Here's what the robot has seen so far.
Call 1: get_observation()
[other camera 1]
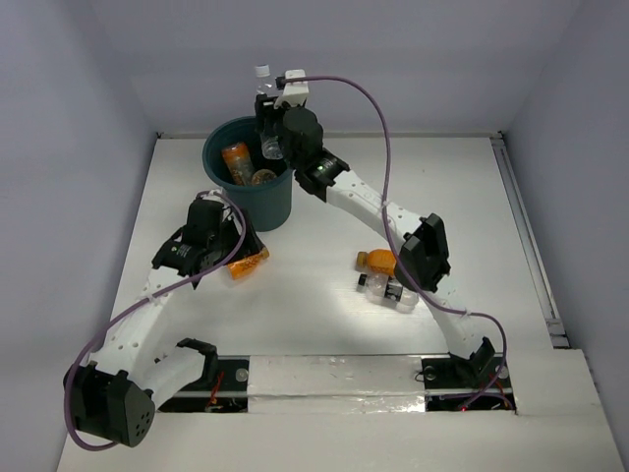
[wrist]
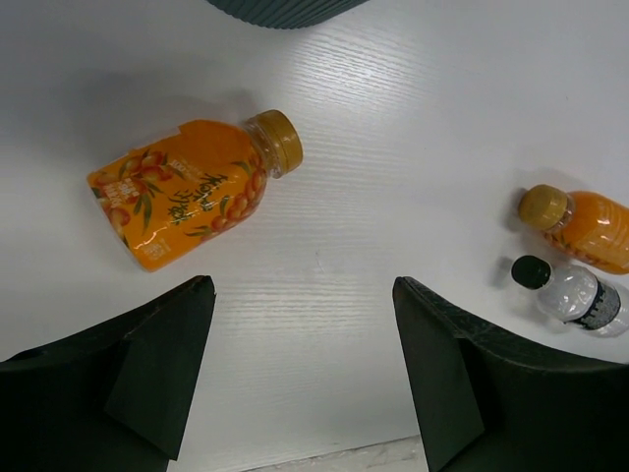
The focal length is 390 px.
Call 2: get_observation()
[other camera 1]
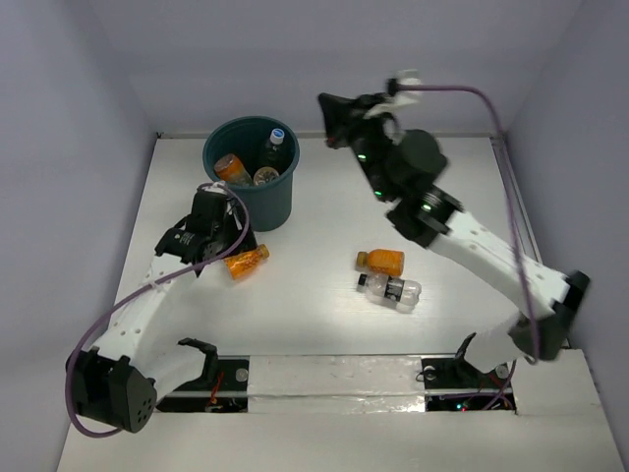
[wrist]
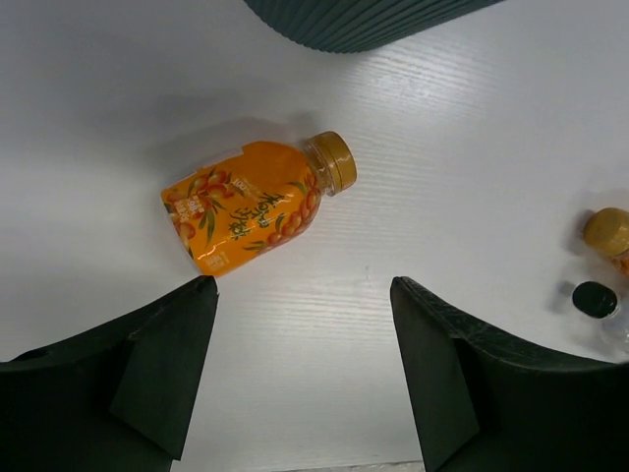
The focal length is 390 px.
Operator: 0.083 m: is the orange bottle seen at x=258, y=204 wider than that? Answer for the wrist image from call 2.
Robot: No.
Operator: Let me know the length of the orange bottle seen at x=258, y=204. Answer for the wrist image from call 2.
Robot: Around 0.11 m long.
